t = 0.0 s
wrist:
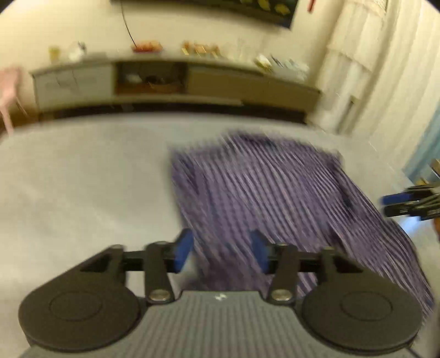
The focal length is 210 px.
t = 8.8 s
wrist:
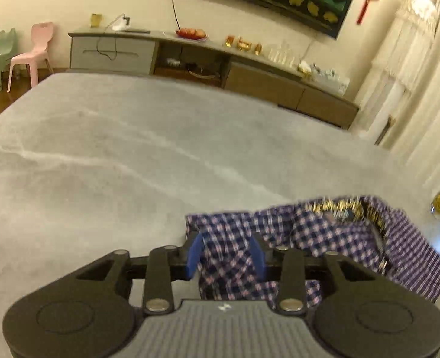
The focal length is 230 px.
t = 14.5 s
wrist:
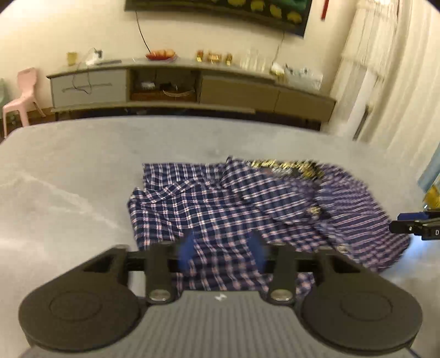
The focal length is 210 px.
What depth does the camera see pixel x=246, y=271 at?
7.2 in.
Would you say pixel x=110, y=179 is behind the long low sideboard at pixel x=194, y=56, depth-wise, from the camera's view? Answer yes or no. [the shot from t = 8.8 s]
No.
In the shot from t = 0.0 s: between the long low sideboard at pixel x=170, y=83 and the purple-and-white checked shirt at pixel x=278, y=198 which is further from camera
The long low sideboard.
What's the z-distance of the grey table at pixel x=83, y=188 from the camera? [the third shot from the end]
8.9 in.
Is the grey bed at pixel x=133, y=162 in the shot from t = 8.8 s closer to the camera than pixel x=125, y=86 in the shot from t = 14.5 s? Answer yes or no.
Yes.
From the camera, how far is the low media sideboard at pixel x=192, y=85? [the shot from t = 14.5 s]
55.3 in.
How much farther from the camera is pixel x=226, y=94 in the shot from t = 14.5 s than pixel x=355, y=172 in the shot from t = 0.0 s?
35.9 in.
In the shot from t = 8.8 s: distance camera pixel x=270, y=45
58.4 in.
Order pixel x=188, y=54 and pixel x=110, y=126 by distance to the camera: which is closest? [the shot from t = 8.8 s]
Pixel x=110, y=126.
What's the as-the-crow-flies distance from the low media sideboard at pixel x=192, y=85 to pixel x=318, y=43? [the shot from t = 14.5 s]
47.9 in.
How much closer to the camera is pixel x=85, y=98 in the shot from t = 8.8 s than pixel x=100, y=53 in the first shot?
26.9 in.
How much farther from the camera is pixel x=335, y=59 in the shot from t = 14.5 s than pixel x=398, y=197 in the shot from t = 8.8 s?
40.0 in.
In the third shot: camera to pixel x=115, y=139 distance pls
13.1 in.
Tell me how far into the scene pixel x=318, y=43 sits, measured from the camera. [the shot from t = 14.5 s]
53.0 in.
